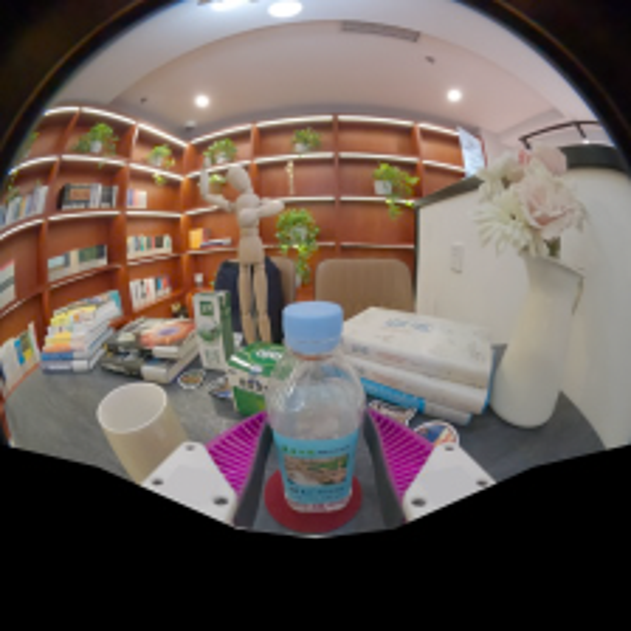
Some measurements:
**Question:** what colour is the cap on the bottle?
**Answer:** the bottle cap is light blue.

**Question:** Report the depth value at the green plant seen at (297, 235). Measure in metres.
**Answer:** 2.14

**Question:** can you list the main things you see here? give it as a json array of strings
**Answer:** ["plastic bottle", "cup", "wooden mannequin", "stacks of books", "green and white boxes", "vase with flowers", "bookshelves", "potted plants", "chair", "table"]

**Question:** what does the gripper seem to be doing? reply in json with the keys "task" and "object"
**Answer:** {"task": "picking up or placing a bottle on a table", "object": "plastic bottle"}

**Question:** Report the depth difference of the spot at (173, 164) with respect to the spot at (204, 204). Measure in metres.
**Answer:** -0.56

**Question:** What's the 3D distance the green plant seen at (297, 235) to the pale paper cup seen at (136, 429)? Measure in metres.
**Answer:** 2.16

